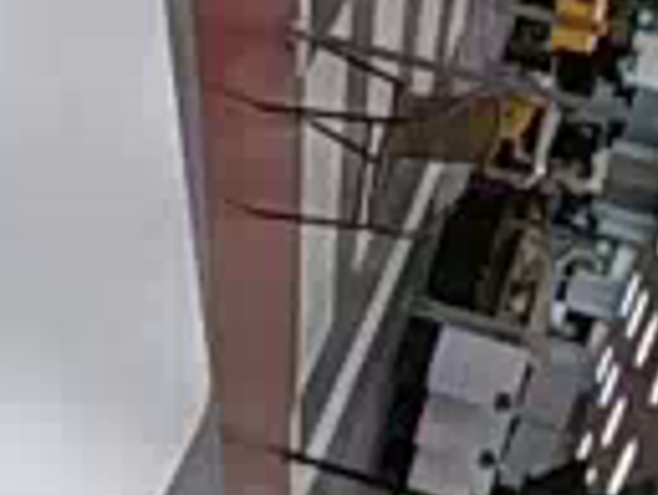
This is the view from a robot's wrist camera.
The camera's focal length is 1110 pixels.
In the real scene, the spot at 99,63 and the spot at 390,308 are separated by 21.5 ft, point to point.
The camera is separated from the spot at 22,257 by 1.9 ft.
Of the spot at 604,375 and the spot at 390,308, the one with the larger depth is the spot at 604,375.
